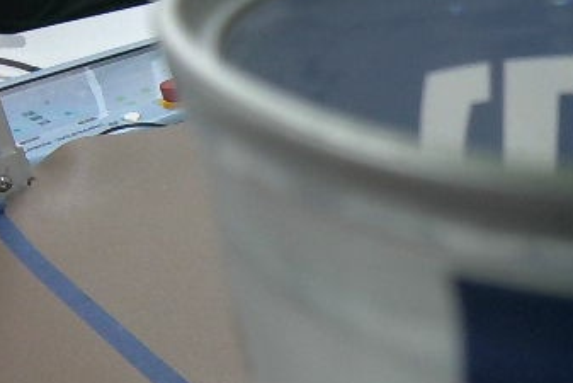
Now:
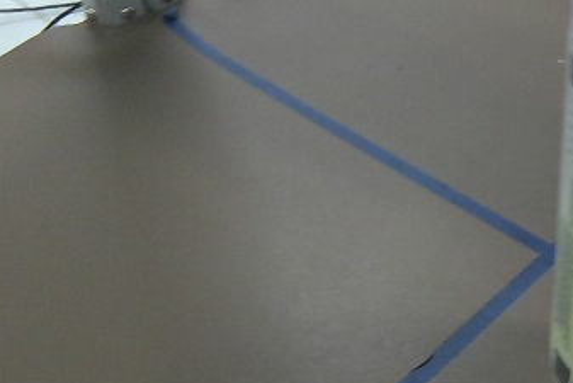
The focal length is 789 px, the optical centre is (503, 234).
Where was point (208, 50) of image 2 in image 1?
[26, 251]
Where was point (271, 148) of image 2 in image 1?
out of view
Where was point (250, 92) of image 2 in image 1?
[54, 310]
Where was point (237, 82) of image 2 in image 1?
[43, 295]
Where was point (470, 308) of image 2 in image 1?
out of view
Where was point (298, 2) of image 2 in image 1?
[172, 192]
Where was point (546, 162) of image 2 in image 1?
out of view
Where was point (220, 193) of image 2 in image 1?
out of view
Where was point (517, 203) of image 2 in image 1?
out of view
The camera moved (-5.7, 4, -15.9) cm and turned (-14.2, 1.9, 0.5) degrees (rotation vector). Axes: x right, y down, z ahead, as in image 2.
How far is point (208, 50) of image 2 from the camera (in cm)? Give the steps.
Match in image 1: (26, 251)
Lens distortion: small
Corrected for the turn = (26, 251) rotated by (14.2, -1.9, -0.5) degrees = (-24, 55)
Disparity in x = -24 - 208 = -232 px
Pixels from centre = -24 - 503 = -527 px
Depth = (focal length * move right - pixels from centre * move ahead) / disparity = (789 * (-5.7) - (-527) * (-15.9)) / (-232) = (-4497.3 - 8379.3) / (-232) = -12876.6 / (-232) = 55.5 cm
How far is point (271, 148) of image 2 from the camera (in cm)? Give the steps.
Match in image 1: out of view, so can't triangulate
Depth by eye ≈ 48.2 cm
